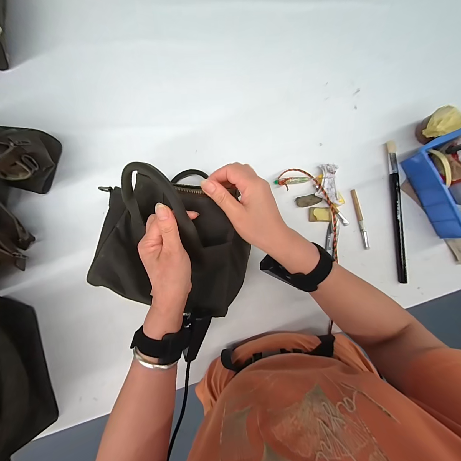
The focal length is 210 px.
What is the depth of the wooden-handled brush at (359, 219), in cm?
44.4
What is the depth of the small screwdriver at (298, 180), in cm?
44.9
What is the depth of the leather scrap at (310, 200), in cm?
44.5
